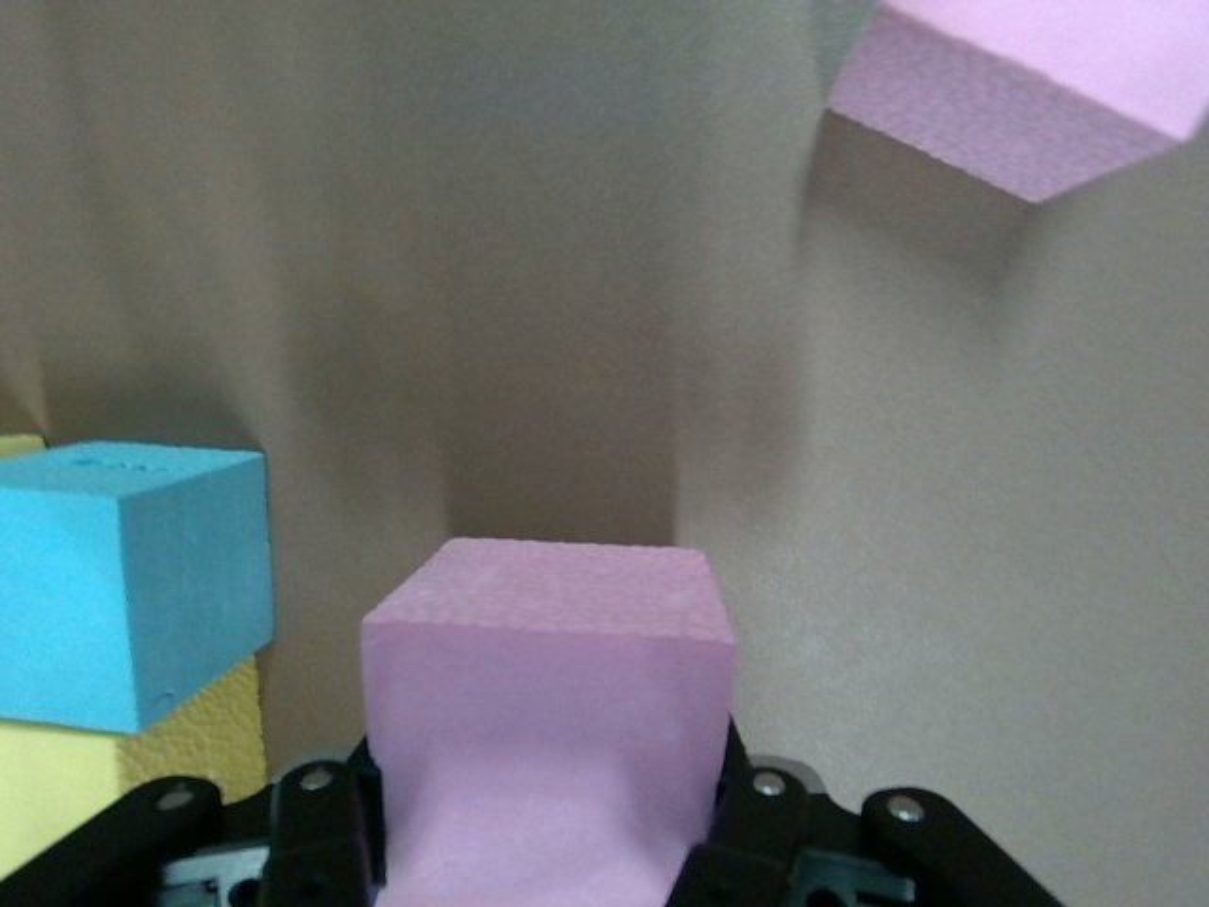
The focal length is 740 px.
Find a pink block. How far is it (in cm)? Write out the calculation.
Position in the image: (548, 681)
Opposite edges: (369, 722), (726, 722)
Size in pixels = 726 - 369 = 357 px
Actual size ≈ 5.6 cm
Distance = focal length · actual size / size in pixels = 740 · 5.6 / 357 = 11.6 cm
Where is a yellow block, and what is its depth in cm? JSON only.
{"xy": [61, 773], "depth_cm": 18.2}
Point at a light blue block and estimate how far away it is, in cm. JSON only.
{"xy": [136, 565], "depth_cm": 17.5}
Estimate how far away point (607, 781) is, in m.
0.114
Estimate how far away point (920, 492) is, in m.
0.200
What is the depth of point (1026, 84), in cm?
13.1
